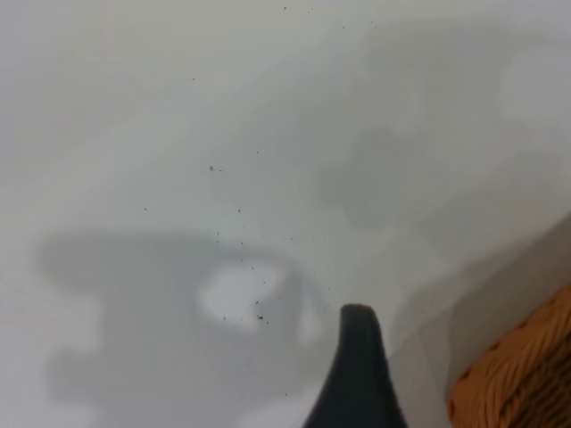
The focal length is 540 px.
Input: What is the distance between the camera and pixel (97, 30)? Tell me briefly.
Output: 33.0 cm.
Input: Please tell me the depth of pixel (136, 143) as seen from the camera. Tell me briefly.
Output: Looks like 32.5 cm.
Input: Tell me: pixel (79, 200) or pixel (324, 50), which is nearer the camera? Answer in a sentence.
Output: It looks like pixel (79, 200) is nearer.
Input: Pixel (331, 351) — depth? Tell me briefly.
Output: Roughly 33.1 cm from the viewpoint.
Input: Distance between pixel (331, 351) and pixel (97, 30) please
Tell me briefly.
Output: Best guess: 23.9 cm.
